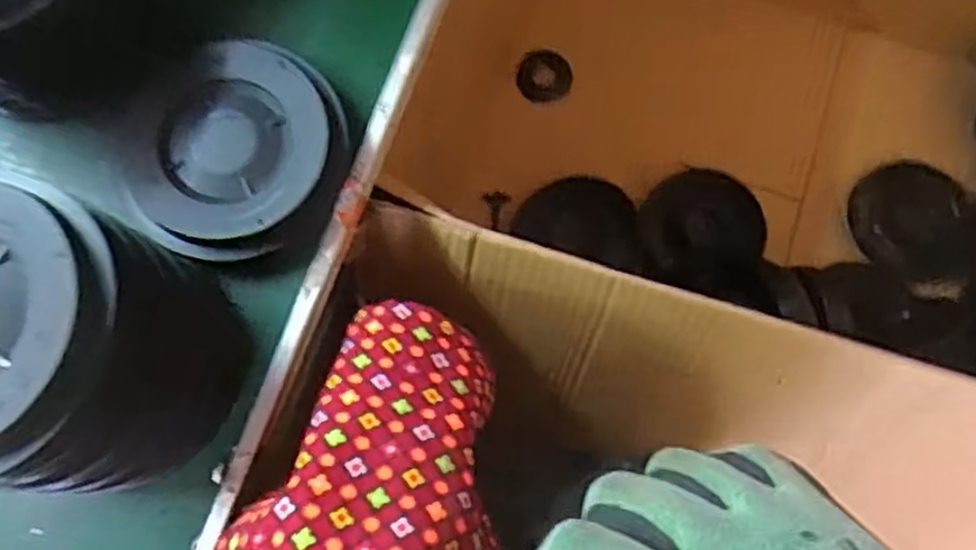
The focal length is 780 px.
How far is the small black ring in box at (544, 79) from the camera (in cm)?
85.7
